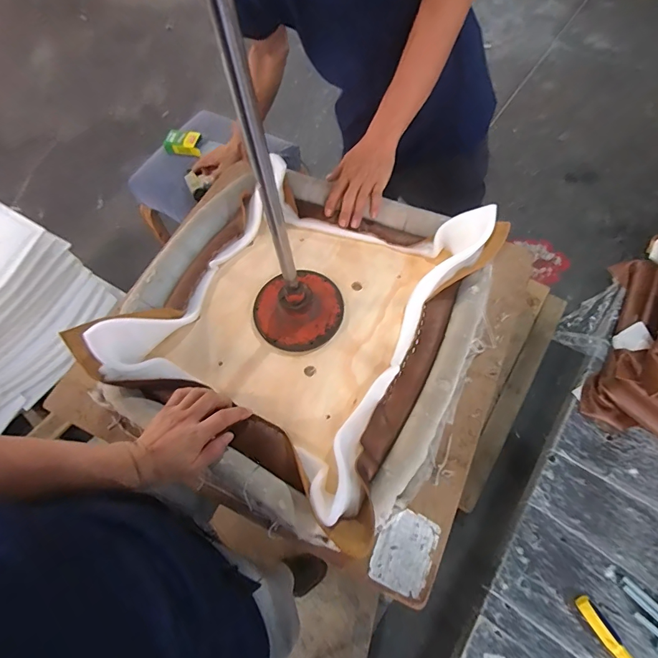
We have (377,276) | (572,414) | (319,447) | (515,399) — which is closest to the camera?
(319,447)

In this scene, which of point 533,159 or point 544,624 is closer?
point 544,624

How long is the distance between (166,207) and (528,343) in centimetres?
150.3

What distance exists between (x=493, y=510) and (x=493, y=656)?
2.907 ft

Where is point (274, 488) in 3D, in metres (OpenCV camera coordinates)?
(-0.073, 0.213, 0.543)

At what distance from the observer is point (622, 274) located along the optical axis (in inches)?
42.36

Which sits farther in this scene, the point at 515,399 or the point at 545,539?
the point at 515,399

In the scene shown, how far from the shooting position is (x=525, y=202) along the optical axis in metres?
2.183

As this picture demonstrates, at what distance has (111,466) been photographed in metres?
0.488

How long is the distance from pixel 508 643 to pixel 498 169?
7.207ft

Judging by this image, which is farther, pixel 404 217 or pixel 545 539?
pixel 545 539

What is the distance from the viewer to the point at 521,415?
5.555ft

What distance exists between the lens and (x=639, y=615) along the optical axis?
0.746 metres

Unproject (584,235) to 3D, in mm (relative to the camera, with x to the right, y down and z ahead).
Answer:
(1295, -475, 2059)

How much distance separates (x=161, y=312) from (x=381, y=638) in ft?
4.613

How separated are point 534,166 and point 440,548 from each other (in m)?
2.281

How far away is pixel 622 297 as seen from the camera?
1.037 m

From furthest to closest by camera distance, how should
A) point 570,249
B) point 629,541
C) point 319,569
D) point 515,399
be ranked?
point 570,249 → point 515,399 → point 319,569 → point 629,541

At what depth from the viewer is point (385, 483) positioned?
541 mm

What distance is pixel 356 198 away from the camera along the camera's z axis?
2.419ft

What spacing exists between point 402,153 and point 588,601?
3.119 feet

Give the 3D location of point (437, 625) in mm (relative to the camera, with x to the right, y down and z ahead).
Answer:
(360, 981, 1346)

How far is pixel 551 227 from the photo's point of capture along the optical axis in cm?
211.8
